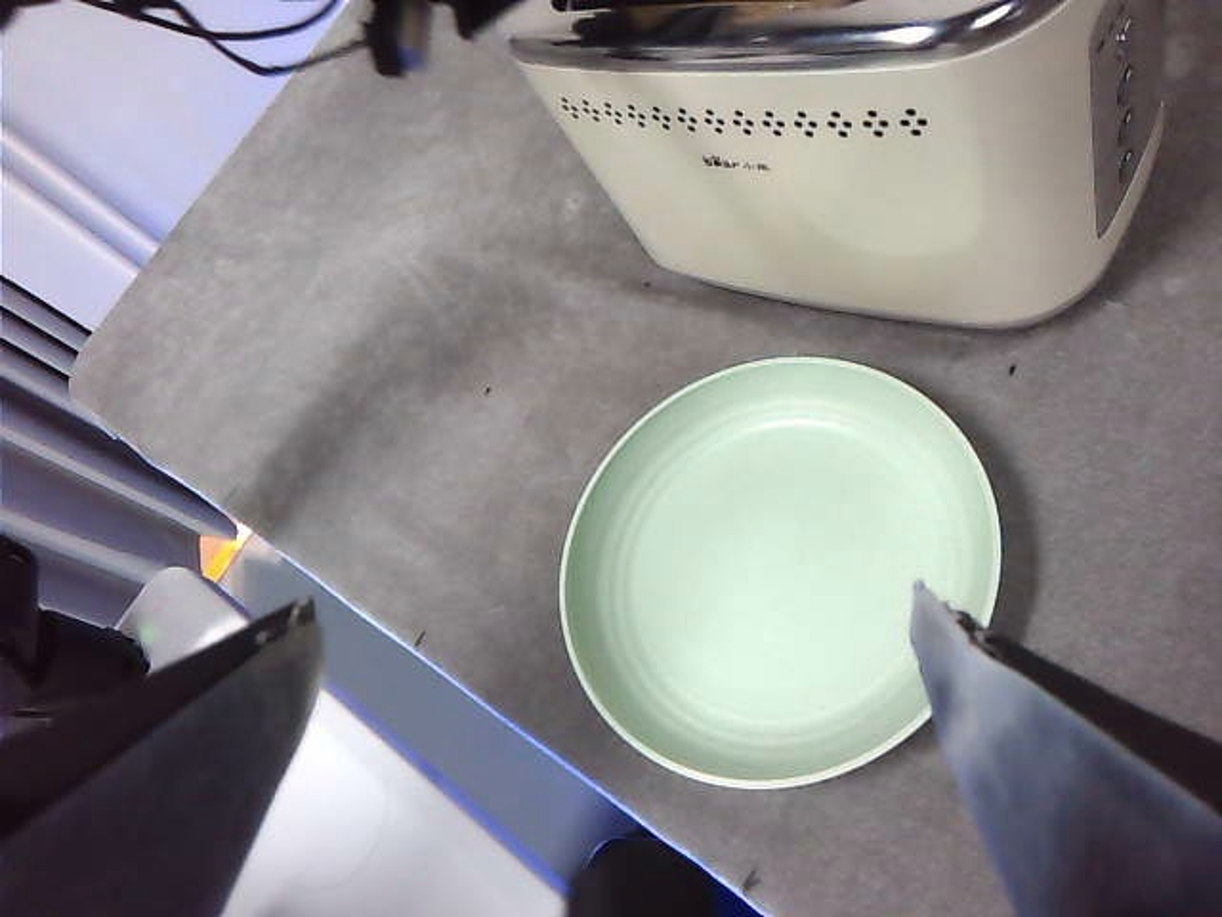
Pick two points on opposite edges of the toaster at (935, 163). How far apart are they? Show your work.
Real size ≈ 25.0 cm
Edge pixels: (587, 163), (1152, 163)
Apparent size = 1152 - 587 = 565 px
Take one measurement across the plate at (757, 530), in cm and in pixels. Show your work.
Real size ≈ 20.0 cm
Edge pixels: (658, 760), (895, 379)
Apparent size = √((895 - 658)² + (760 - 379)²) = 449 px
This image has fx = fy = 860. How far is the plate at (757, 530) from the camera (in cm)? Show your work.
Distance from the camera = focal length · real size / apparent size = 860 · 20.0 / 449 = 38.3 cm
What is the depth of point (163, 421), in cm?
69.0
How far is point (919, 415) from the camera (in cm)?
38.6
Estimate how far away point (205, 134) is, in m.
1.298
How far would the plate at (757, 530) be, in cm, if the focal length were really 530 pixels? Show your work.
Distance from the camera = focal length · real size / apparent size = 530 · 20.0 / 449 = 23.6 cm
